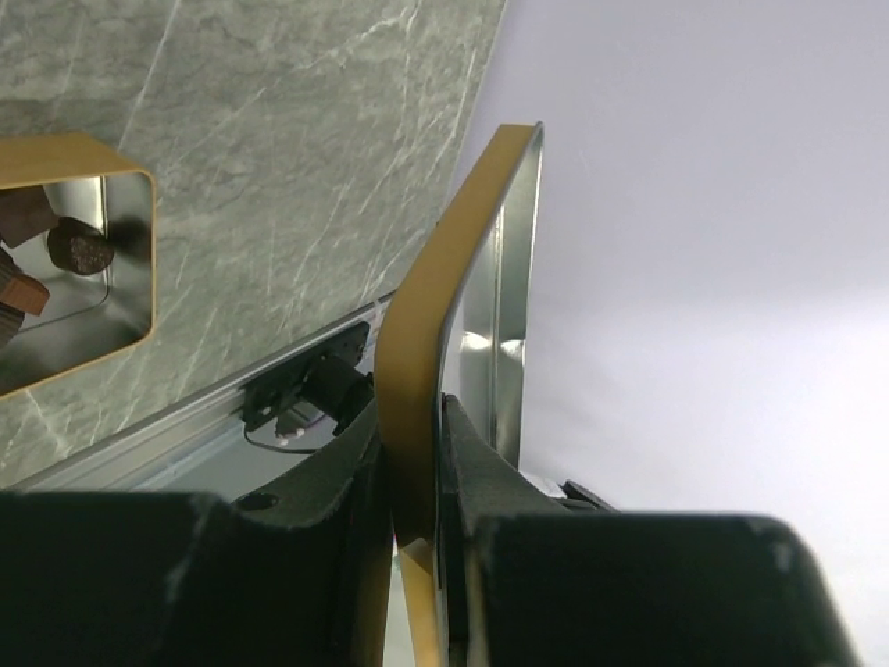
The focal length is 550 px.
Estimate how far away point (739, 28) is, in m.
0.559
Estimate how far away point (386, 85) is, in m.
0.498
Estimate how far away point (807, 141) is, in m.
0.563
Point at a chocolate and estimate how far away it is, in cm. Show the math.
Pixel: (81, 250)
Opposite edges: (69, 270), (90, 226)
Apparent size = √((90 − 69)² + (270 − 226)²) = 49 px
True size ≈ 2.8 cm
Depth = focal length × true size ÷ apparent size = 550 × 2.8 ÷ 49 = 31.4 cm
